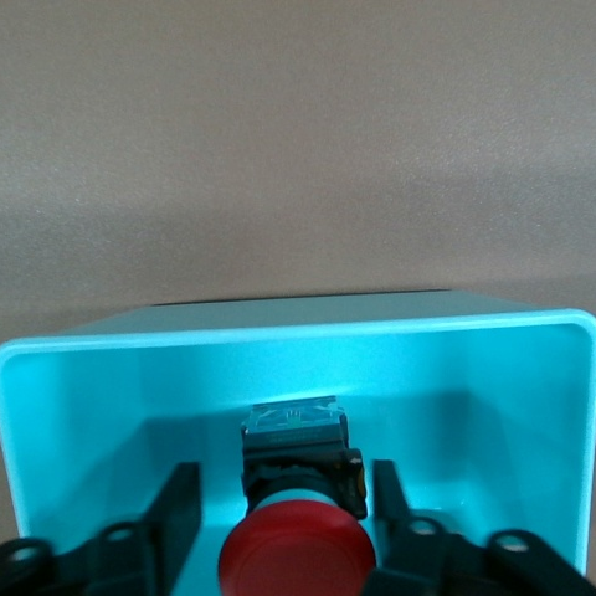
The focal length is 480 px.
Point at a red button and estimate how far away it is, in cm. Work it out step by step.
Pixel: (294, 551)
Endpoints: (224, 547), (371, 547)
Span in pixels = 371 - 224 = 147 px
Real span ~ 3.4 cm
Distance from the camera = focal length * real span / span in pixels = 480 * 3.4 / 147 = 11.1 cm
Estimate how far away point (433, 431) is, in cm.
19.0
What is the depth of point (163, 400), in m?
0.181
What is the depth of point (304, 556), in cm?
10.8
